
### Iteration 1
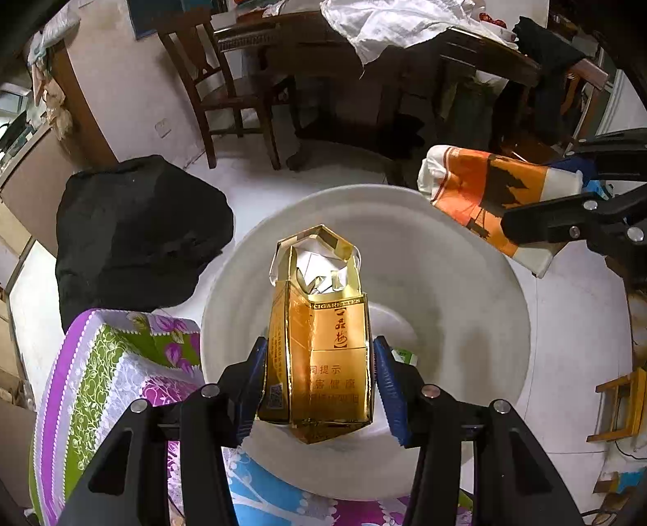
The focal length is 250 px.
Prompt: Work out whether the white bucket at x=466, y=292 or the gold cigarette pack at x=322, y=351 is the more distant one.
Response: The white bucket

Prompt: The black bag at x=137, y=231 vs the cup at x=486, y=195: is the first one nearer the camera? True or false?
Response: False


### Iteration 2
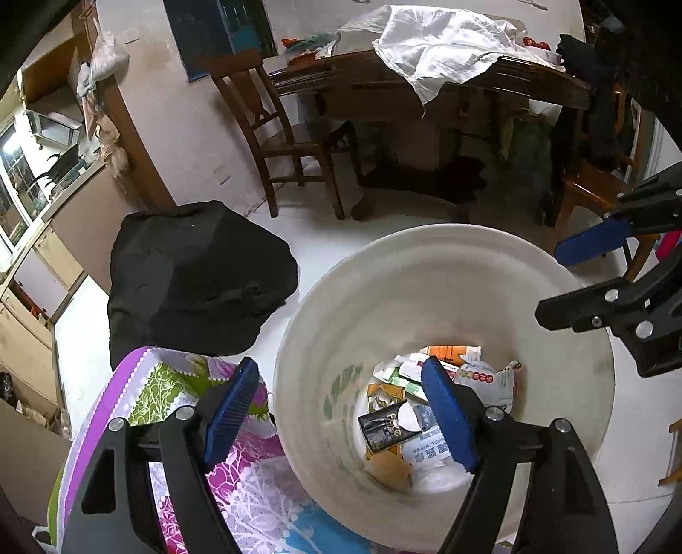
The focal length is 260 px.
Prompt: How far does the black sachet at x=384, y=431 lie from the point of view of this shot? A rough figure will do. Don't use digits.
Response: Twenty-five centimetres

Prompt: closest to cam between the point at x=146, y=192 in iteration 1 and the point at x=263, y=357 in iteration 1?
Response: The point at x=263, y=357 in iteration 1

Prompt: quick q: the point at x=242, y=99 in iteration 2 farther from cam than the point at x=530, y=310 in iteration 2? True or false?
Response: True

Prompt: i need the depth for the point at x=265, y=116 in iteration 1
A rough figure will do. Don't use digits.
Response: Ninety centimetres

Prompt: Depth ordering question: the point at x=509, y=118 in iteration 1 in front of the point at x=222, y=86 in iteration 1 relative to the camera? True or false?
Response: True

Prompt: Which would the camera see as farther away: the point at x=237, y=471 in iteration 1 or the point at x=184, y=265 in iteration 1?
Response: The point at x=184, y=265 in iteration 1

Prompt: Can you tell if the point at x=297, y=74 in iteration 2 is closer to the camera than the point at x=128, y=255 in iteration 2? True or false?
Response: True

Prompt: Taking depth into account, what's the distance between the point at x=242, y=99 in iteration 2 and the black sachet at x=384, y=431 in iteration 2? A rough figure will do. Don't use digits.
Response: One hundred thirty-seven centimetres

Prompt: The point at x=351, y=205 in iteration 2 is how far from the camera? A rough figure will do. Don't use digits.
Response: One hundred twenty-six centimetres

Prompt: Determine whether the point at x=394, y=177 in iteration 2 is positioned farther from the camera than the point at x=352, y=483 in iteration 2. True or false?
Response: True

